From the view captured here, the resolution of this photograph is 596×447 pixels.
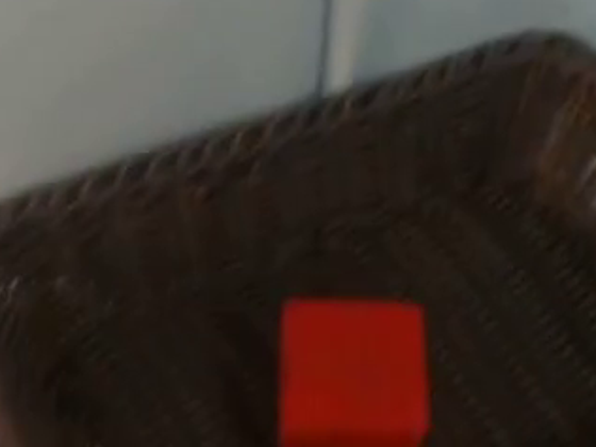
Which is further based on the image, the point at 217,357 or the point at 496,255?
the point at 496,255

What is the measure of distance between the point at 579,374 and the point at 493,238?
7.1 centimetres

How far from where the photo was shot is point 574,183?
0.49m

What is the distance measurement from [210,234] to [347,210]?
0.199 ft

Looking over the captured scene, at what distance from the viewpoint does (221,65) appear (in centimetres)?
42.5

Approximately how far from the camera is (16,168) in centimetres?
43.0

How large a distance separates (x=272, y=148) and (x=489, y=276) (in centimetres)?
10.9

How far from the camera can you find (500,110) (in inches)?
19.14

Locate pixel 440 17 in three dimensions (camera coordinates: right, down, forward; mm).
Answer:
(55, -80, 451)

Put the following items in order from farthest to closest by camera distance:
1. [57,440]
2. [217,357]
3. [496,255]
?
[496,255]
[217,357]
[57,440]

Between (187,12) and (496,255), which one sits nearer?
(187,12)

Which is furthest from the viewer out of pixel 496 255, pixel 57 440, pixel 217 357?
pixel 496 255

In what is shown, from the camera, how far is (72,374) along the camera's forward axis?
1.472 ft

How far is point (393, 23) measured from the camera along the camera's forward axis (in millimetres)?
442

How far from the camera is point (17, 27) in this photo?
372 mm

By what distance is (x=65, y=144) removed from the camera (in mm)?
429

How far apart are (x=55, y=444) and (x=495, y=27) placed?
0.770ft

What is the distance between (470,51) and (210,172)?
121mm

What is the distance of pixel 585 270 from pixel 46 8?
0.24 metres

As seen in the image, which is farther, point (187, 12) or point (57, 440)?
point (57, 440)

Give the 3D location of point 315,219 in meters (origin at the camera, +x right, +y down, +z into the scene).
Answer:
(0.007, -0.002, 0.477)

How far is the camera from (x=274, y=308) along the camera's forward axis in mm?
469

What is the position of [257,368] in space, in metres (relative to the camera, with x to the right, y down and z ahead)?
(-0.016, 0.057, 0.454)
